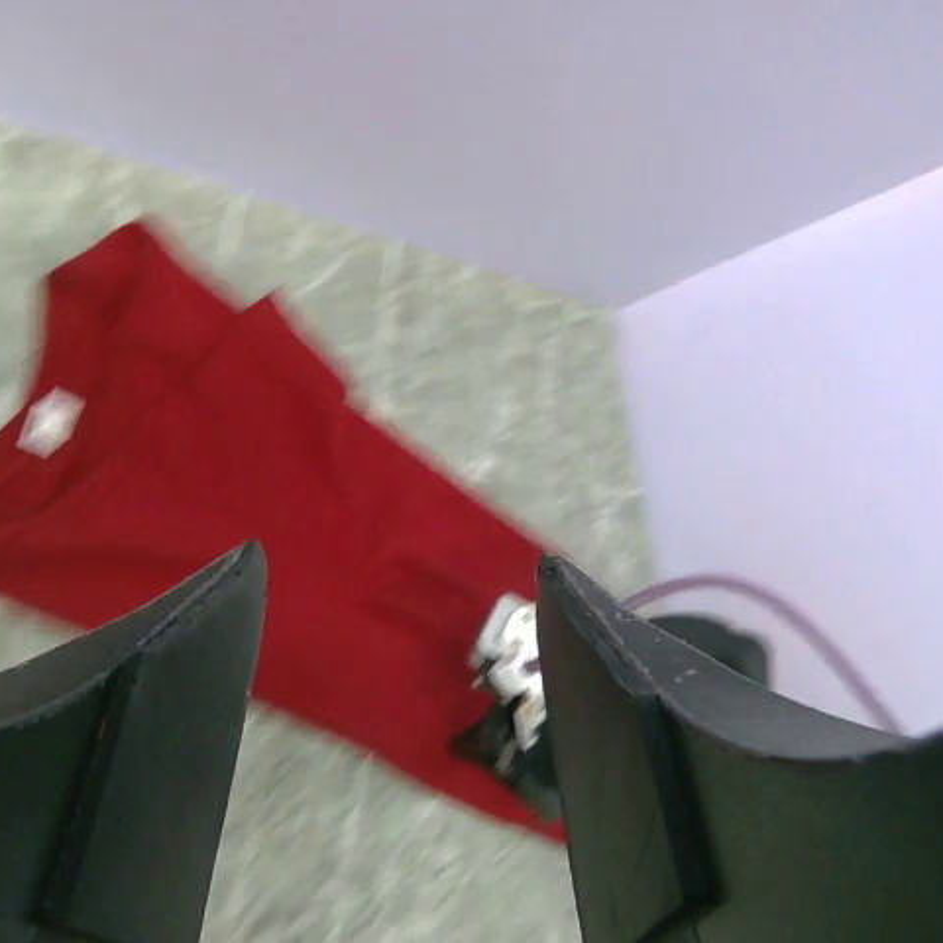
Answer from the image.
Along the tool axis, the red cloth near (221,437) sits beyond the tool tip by 25 centimetres.
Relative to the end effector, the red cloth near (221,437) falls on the left.
